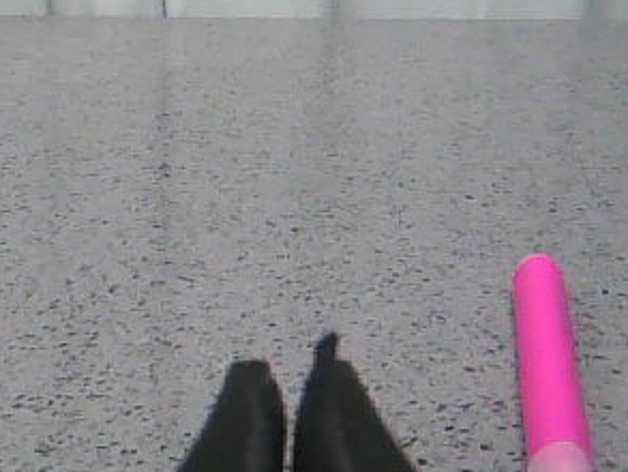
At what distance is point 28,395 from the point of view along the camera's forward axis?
29.1cm

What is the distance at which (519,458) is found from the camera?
26.9 centimetres

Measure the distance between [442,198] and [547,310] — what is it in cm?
10.7

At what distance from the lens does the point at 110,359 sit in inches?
12.03

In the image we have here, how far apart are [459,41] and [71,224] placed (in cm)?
29.7

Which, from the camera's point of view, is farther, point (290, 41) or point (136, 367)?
point (290, 41)

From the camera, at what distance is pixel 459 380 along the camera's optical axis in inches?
11.76

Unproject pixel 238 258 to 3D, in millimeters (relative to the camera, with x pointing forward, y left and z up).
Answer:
(362, 26, -8)

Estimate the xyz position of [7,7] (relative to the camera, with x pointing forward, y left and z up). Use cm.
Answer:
(64.7, 19.2, 14.2)

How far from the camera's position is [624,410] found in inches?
11.33

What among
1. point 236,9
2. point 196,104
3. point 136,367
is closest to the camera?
point 136,367

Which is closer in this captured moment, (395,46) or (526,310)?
(526,310)

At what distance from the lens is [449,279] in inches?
13.76

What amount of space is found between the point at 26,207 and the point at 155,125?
0.317ft

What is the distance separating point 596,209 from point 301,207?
0.111 metres

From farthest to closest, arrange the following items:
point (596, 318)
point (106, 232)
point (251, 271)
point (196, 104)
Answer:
point (196, 104) → point (106, 232) → point (251, 271) → point (596, 318)

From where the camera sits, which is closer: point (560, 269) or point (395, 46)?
point (560, 269)

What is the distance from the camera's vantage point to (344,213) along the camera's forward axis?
1.293ft

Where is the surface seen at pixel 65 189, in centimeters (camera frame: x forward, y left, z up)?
(41.2, 9.7, 1.8)

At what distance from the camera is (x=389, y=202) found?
15.91 inches

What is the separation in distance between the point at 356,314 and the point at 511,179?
4.90 inches

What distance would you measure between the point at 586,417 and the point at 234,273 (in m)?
0.123

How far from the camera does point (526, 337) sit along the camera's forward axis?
0.986 ft
